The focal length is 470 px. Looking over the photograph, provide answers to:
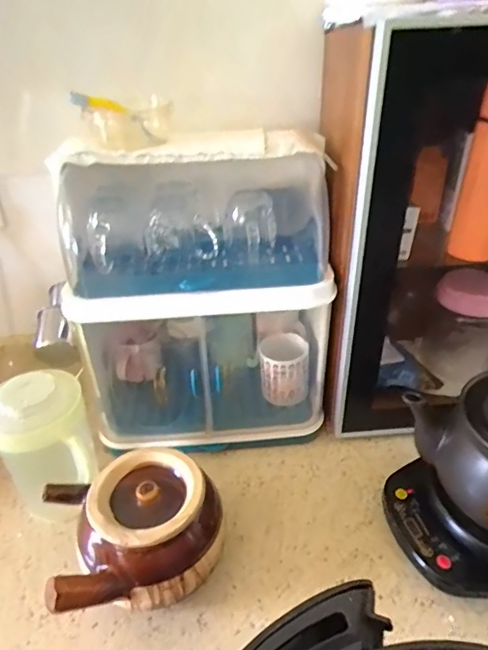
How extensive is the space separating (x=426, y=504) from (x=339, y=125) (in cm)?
52.9

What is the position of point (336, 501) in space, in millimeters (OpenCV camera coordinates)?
(138, 263, 695)

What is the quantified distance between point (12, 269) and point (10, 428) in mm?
428

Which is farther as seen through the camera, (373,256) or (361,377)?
(361,377)

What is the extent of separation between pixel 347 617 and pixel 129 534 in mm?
343

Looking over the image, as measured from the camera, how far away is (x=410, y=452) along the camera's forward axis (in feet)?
2.461

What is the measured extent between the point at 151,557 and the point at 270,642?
1.079 ft

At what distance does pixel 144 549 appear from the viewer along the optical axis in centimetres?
50.4

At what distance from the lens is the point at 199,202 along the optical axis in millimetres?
736

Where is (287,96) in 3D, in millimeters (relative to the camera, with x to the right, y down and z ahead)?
(75, -393, 804)

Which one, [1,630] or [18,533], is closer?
[1,630]

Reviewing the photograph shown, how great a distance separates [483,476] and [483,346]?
1.091 feet

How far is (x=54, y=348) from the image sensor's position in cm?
67.8

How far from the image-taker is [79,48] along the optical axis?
25.36 inches

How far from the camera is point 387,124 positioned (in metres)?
0.504

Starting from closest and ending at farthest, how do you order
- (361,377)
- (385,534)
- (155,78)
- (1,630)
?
(1,630)
(385,534)
(361,377)
(155,78)

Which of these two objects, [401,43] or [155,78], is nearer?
[401,43]

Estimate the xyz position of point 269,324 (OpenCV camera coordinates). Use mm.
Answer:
(47, -2, 851)

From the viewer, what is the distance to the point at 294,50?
0.766 metres

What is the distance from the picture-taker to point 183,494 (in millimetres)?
558

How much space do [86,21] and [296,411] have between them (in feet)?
2.142

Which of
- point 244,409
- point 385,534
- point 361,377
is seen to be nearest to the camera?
point 385,534

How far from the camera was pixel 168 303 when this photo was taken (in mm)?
609
